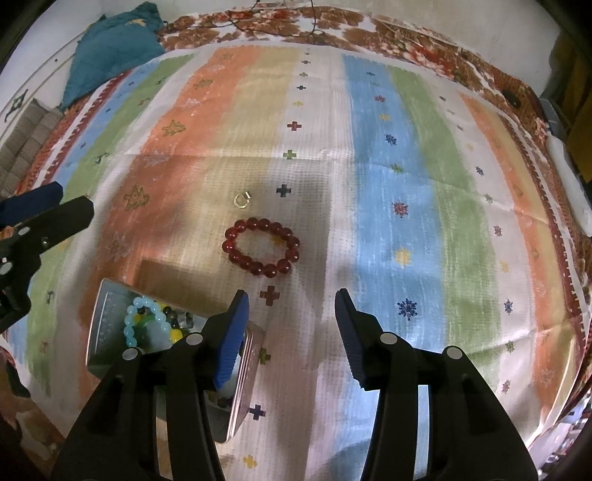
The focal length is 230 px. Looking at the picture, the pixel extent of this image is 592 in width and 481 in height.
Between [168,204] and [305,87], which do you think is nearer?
[168,204]

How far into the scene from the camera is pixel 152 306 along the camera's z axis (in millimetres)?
182

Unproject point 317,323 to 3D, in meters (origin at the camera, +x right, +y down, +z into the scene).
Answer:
(0.019, 0.073, 0.193)

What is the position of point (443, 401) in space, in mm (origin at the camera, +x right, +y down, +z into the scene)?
(44, 47, 44)

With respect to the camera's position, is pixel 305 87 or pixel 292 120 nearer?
pixel 292 120

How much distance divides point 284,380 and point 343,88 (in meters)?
0.437

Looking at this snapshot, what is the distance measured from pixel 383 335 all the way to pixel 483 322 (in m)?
0.239

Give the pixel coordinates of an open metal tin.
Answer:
(106, 321)

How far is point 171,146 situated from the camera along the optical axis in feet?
0.890

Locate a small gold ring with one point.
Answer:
(242, 199)

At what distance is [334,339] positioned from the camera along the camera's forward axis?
0.184m

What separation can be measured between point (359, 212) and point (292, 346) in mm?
152

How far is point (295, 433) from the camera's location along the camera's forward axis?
14.9cm

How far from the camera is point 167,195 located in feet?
0.792

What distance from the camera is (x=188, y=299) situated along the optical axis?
0.200m

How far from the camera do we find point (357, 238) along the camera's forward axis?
0.228m

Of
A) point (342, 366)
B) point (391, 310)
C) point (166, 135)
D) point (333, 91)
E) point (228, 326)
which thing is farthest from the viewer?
point (333, 91)

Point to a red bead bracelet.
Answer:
(261, 246)

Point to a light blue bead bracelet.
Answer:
(142, 318)

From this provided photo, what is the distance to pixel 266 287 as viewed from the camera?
0.686ft

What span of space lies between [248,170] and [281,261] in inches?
4.80
